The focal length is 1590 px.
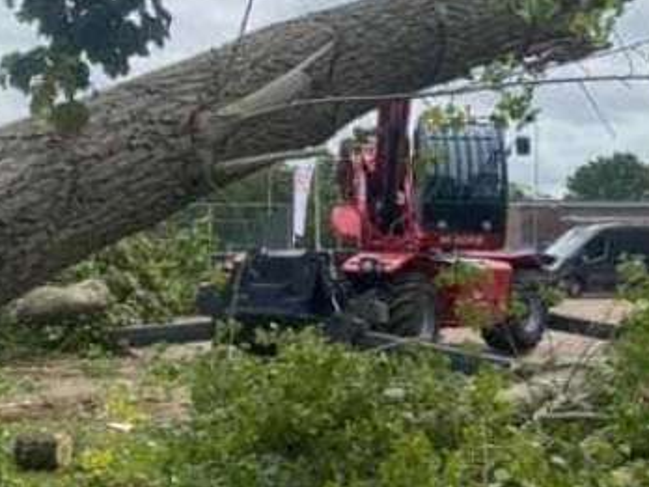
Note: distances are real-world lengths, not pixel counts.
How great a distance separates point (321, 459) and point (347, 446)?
14 centimetres

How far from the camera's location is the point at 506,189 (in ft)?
39.9

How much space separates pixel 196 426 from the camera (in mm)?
6528

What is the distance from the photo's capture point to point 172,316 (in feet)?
45.3

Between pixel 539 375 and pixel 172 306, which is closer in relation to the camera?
pixel 539 375

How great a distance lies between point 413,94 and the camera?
4672 mm

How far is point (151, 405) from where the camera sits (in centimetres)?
878

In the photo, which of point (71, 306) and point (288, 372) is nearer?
point (288, 372)

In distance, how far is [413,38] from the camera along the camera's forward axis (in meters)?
5.18

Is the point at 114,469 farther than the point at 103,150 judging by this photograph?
Yes

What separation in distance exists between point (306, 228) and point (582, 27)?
761 cm

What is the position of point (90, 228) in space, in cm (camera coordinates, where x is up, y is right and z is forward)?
(4, -61, 413)

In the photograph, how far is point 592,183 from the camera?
48775 millimetres

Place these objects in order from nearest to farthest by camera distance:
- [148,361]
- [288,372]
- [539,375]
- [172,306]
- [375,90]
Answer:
[375,90] → [288,372] → [539,375] → [148,361] → [172,306]

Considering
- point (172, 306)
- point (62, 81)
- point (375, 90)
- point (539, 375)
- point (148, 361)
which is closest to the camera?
point (62, 81)

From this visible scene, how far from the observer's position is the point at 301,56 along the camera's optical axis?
15.6ft

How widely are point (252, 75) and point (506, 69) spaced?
0.84 metres

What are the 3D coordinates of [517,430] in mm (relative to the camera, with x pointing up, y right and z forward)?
(-726, 749, 6244)

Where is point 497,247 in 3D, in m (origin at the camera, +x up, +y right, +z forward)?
(-0.03, 1.35, 12.57)

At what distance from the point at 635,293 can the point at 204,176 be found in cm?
329

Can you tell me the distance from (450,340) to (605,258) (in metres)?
9.38

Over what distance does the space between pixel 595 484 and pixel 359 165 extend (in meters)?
6.60

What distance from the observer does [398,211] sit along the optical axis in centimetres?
1204
